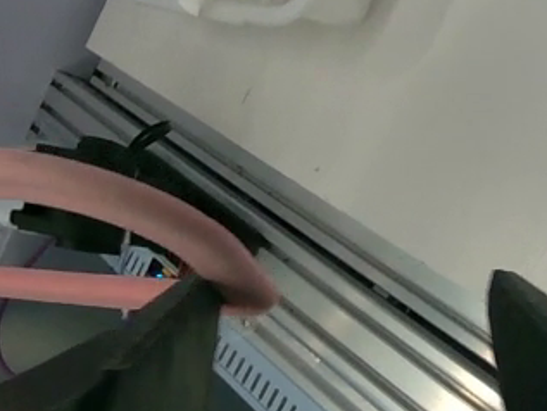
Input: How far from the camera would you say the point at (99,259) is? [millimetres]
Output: 712
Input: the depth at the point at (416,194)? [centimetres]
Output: 48.3
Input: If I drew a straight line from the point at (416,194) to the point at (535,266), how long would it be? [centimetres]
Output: 10.4
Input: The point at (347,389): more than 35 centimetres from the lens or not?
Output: yes
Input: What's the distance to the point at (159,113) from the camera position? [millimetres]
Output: 712
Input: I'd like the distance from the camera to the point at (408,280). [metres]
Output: 0.478
